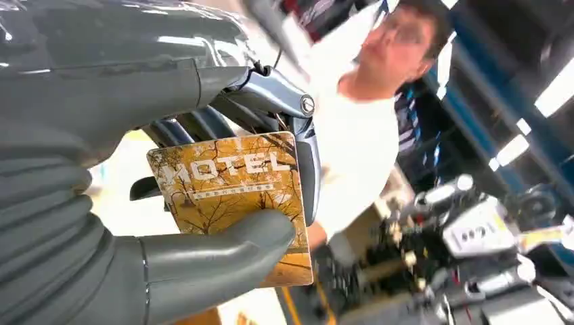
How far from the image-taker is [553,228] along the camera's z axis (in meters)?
1.38

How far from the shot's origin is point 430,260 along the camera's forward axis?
1632 millimetres

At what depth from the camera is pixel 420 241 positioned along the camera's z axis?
166.9 centimetres

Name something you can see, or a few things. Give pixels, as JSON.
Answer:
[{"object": "card", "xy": [229, 196]}]

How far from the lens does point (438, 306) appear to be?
5.174 feet
